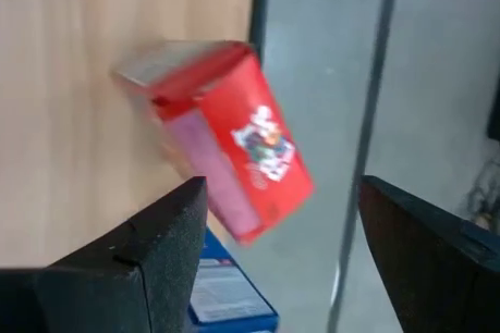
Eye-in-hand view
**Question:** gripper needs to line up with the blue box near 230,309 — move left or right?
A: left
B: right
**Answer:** A: left

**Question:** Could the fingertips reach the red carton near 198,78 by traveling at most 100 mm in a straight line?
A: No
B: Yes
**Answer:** B: Yes

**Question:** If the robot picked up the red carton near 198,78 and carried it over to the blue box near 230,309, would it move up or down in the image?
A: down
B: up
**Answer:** A: down

